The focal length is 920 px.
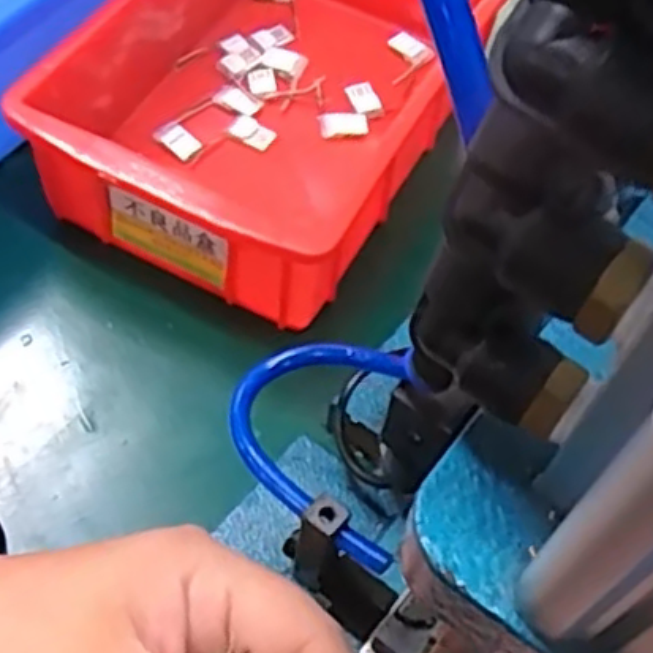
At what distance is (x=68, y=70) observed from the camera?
0.385 meters

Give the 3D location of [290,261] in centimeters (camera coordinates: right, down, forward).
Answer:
(-1.3, -2.2, 31.7)

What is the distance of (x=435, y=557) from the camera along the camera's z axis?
0.434 ft

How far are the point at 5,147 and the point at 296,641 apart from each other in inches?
10.14

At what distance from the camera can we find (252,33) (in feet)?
1.444

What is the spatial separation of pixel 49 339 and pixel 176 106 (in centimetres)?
12.7

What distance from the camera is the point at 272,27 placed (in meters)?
0.445

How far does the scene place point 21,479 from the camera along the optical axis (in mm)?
317

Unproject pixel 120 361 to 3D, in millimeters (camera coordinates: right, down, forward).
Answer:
(-78, 13, 347)

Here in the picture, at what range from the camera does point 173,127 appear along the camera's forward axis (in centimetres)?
40.0

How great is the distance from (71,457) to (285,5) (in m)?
0.249

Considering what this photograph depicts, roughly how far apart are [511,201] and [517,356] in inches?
1.03

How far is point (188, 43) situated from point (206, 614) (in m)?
0.286

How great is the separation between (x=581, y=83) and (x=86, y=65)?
34.4 cm

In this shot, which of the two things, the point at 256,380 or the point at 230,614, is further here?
the point at 256,380

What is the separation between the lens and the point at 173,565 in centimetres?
22.9

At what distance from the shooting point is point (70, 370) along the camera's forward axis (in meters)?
0.342

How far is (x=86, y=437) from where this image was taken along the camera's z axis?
326 millimetres

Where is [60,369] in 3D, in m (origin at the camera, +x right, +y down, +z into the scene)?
(-0.099, 0.016, 0.342)
